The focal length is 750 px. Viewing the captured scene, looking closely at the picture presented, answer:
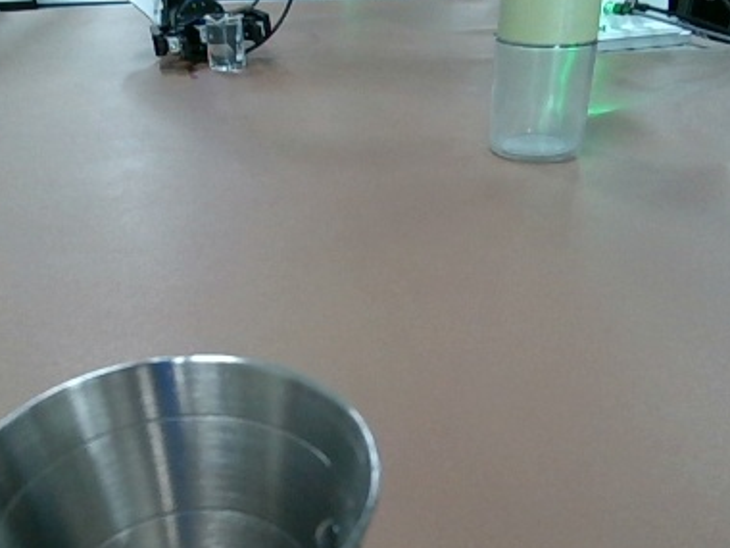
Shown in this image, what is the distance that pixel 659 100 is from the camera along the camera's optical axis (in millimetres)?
759

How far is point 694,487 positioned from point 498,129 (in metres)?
0.389

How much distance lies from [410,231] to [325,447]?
1.055ft

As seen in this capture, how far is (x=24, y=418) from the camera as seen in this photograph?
132mm

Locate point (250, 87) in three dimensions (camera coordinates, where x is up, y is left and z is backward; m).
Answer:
(0.206, 0.128, -0.838)

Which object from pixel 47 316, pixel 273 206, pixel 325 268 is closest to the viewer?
pixel 47 316

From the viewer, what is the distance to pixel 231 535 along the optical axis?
149 millimetres

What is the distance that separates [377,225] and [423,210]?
40 millimetres

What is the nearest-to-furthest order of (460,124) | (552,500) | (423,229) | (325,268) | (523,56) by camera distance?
1. (552,500)
2. (325,268)
3. (423,229)
4. (523,56)
5. (460,124)

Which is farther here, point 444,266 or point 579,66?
point 579,66

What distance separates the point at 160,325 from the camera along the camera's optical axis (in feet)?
1.126

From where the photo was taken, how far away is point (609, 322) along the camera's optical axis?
1.152ft

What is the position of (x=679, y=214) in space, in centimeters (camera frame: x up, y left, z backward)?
(3.6, -19.4, -47.9)

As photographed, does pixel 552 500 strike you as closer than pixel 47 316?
Yes

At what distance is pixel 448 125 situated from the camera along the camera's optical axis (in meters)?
0.677

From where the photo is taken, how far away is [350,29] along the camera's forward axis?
125.0 centimetres

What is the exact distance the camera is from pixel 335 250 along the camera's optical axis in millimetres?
426

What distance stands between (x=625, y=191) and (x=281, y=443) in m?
0.429

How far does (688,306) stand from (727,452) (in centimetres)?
11.5

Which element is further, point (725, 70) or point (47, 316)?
point (725, 70)

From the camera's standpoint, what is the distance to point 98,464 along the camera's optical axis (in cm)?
14.2

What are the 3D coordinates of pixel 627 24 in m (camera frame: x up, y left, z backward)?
(0.321, -0.337, -1.013)

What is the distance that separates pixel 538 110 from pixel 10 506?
505mm
